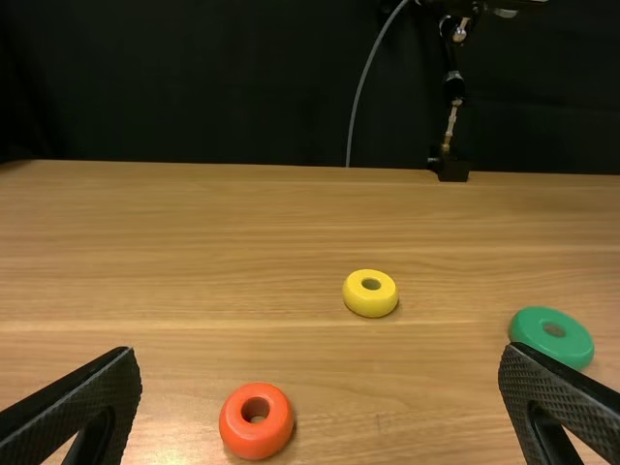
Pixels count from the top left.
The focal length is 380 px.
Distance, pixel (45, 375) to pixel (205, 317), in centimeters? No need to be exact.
Around 11 centimeters.
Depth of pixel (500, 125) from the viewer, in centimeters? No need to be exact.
Around 72 centimeters.
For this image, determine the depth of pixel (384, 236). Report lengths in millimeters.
Around 436 millimeters.
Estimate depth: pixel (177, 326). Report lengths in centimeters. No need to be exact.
Around 30 centimeters.
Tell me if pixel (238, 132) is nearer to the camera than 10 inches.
No.
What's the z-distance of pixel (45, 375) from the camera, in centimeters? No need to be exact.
Around 25 centimeters.
